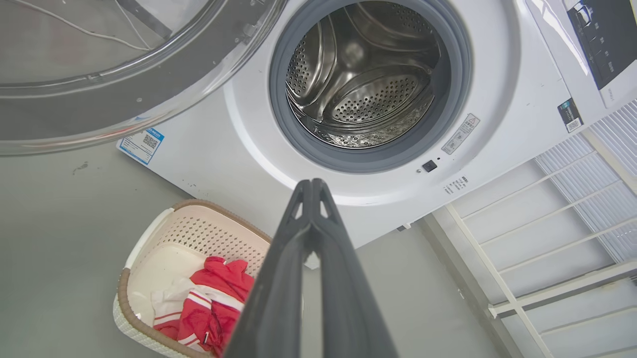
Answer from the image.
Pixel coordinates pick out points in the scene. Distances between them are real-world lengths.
Q1. Calculate the distance from the spot at pixel (511, 106) to the spot at pixel (68, 159).
A1. A string stretched from the spot at pixel (511, 106) to the spot at pixel (68, 159) would measure 0.844 metres.

Q2. Could you figure out which of the spot at pixel (68, 159) and the spot at pixel (511, 106) is farther away?
A2. Seen from the camera, of the spot at pixel (68, 159) and the spot at pixel (511, 106) the further one is the spot at pixel (68, 159).

Q3. What margin of depth does the spot at pixel (443, 237) have over the spot at pixel (67, 248)?
A3. The depth offset of the spot at pixel (443, 237) relative to the spot at pixel (67, 248) is 1.402 metres.

Q4. Between the spot at pixel (443, 237) and the spot at pixel (67, 248), what's the distance?
A4. The vector from the spot at pixel (443, 237) to the spot at pixel (67, 248) has a length of 1.994 metres.

Q5. How far would I have to move to get from the spot at pixel (117, 214) to the spot at pixel (347, 170) in a straight line?
A5. The distance of the spot at pixel (117, 214) from the spot at pixel (347, 170) is about 0.486 metres.

